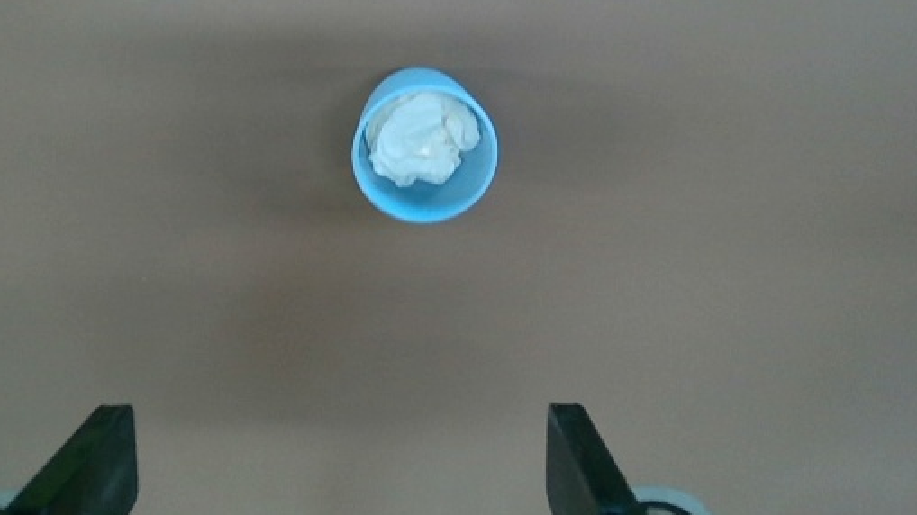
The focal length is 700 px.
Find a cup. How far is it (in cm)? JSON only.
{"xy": [420, 202], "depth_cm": 41.1}
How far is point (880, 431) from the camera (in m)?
0.573
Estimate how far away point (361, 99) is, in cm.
47.1
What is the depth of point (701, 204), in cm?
50.2
